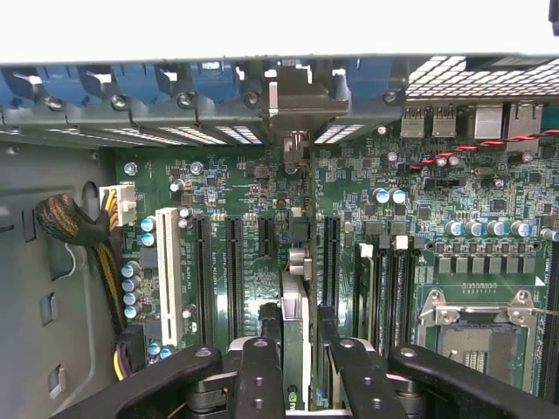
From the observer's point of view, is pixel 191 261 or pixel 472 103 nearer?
pixel 472 103

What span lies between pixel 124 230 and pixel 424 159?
19.3 centimetres

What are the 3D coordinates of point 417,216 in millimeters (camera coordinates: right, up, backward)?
(87, -1, -213)

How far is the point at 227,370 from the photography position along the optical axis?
0.332 ft

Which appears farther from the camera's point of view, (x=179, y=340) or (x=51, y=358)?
(x=179, y=340)

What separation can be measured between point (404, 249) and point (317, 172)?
7.0cm

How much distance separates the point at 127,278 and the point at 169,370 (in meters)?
0.144

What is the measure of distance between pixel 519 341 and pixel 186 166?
0.242 metres

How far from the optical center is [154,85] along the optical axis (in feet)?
0.299

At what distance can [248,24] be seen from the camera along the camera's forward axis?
0.199ft

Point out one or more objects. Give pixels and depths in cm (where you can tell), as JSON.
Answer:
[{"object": "gpu", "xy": [294, 296]}, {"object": "green motherboard", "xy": [262, 188], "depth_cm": 21.4}]

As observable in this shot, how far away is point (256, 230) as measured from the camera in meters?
0.217

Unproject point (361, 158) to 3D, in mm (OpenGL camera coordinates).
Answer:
(50, 34, -210)

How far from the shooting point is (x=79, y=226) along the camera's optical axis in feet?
0.506

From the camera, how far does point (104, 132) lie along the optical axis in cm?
12.7

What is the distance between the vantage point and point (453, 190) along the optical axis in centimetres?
21.1

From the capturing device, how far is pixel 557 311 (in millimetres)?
217

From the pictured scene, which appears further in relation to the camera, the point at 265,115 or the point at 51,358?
the point at 51,358
